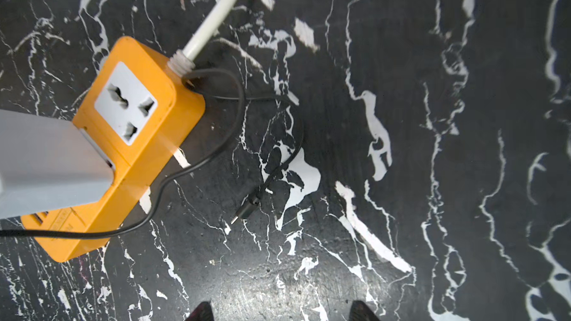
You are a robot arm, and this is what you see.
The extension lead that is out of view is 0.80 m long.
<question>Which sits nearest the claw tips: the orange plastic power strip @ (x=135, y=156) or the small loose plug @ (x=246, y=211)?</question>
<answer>the small loose plug</answer>
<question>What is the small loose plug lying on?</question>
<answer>The black-and-white marbled surface</answer>
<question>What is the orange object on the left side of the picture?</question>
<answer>It is a power strip with a white socket panel.</answer>
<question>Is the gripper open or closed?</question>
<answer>Open</answer>
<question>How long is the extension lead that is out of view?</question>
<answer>The extension lead is 0.80 m long.</answer>
